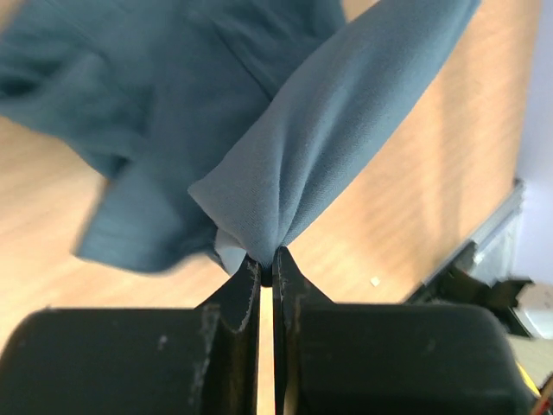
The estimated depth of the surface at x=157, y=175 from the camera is 9.8 inches.
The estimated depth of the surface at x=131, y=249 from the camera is 10.0 inches.
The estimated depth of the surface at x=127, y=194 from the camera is 9.4 inches.
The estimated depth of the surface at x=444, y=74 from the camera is 16.7 inches.
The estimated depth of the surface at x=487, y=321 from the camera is 1.3 inches.
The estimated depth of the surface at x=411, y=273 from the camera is 21.3 inches.
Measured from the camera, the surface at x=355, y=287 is 17.9 inches away.
